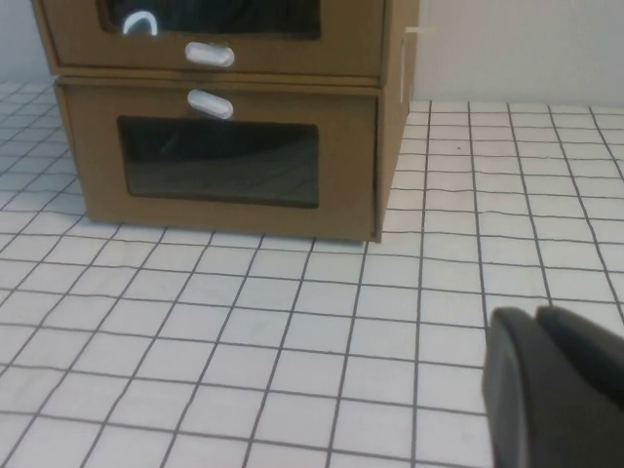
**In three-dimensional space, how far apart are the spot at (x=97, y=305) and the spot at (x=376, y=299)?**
Measured point to point, the spot at (x=97, y=305) and the spot at (x=376, y=299) are 222 mm apart.

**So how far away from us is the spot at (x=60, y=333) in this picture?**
Along the camera's viewing axis, the spot at (x=60, y=333) is 448 mm out.

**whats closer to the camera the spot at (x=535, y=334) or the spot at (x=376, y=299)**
In this photo, of the spot at (x=535, y=334) and the spot at (x=376, y=299), the one closer to the camera is the spot at (x=535, y=334).

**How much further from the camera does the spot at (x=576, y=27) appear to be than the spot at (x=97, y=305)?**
Relative to the camera, the spot at (x=576, y=27) is deeper than the spot at (x=97, y=305) by 219 mm.

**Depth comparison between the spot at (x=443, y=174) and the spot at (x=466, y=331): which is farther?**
As for the spot at (x=443, y=174) and the spot at (x=466, y=331), the farther away is the spot at (x=443, y=174).

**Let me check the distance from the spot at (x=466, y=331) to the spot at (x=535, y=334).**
Measured point to point, the spot at (x=466, y=331) and the spot at (x=535, y=334) are 337 mm apart.

